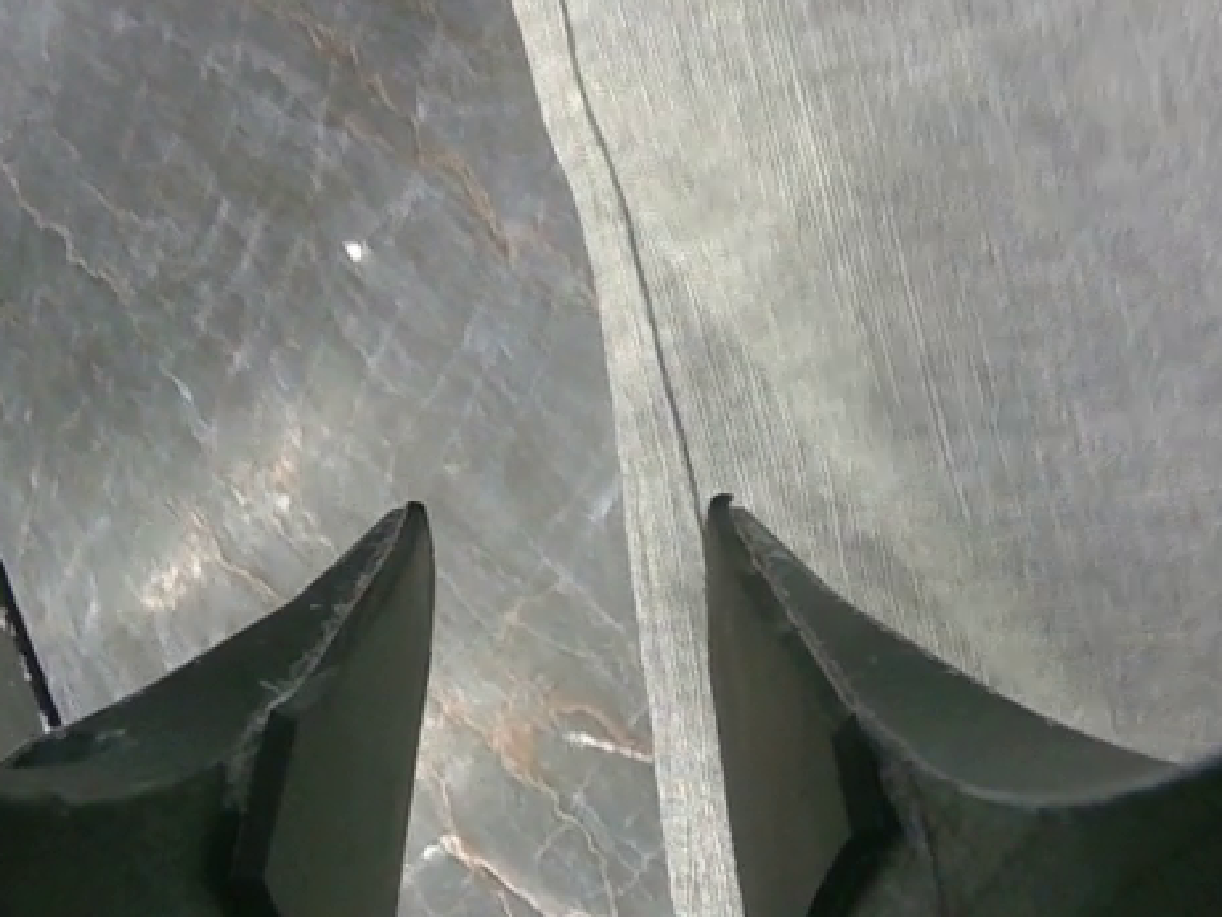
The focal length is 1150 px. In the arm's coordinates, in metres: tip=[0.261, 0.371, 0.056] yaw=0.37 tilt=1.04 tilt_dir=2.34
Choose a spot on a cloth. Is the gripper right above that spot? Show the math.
Cloth: at (1127, 91)
Where the gripper would land: (735, 511)
Offset right in the picture ~ 0.062 m
Offset up in the picture ~ 0.058 m
Picture right, in the arm's axes = (cos(yaw), sin(yaw)) = (cos(0.37), sin(0.37)) = (0.932, 0.362)
Picture up, in the arm's axes = (-sin(yaw), cos(yaw)) = (-0.362, 0.932)
Move = offset right * picture right + offset up * picture up = 0.062 * (0.932, 0.362) + 0.058 * (-0.362, 0.932) = (0.037, 0.077) m
New position = tip + move = (0.261, 0.371) + (0.037, 0.077) = (0.298, 0.448) m
Length of the move = sqrt(0.037**2 + 0.077**2) = 0.085 m
Lined up (within 0.02 m)? 0.085 >= 0.02, so no
